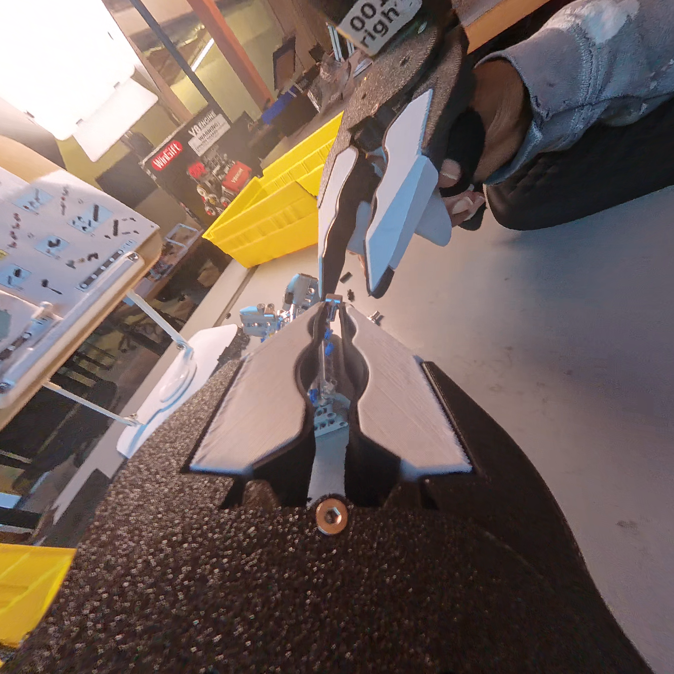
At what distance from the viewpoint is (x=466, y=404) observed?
0.264ft

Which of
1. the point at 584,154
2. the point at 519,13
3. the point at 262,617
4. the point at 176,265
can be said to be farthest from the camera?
the point at 176,265

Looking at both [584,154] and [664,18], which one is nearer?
[664,18]

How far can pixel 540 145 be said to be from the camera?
0.20 meters

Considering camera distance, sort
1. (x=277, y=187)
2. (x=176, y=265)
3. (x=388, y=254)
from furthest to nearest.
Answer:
(x=176, y=265) → (x=277, y=187) → (x=388, y=254)

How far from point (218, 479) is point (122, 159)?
204.9cm

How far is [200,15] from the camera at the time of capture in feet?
10.04

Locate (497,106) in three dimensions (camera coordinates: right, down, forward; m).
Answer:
(0.098, -0.141, 0.173)

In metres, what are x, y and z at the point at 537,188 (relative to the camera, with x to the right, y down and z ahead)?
(0.165, -0.123, 0.234)

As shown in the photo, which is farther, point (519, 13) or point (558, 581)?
point (519, 13)

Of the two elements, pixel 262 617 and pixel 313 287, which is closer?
pixel 262 617

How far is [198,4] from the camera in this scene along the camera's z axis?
9.756 feet

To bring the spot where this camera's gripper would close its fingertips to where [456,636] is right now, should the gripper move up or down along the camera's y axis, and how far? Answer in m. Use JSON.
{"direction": "down", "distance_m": 0.056}

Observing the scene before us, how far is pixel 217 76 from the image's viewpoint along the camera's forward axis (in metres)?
3.71

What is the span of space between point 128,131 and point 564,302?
2.511 ft

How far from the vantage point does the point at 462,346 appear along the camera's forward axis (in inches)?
8.14

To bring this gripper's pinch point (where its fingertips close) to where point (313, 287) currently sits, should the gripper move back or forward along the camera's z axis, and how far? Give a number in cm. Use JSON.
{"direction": "forward", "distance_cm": 8.0}

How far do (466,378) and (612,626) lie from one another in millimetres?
156

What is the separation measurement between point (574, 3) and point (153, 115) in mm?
735

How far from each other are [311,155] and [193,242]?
58.67 inches

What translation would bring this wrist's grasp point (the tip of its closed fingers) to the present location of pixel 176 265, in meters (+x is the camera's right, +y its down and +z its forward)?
(-0.951, -0.411, 1.525)

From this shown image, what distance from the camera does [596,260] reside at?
0.620 ft

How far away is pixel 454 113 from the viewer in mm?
130

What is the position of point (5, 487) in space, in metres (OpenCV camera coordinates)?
(-3.115, 1.412, 2.654)

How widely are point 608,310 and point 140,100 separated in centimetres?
79.8

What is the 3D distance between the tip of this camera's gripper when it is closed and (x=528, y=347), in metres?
0.13

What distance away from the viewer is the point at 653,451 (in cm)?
12.3
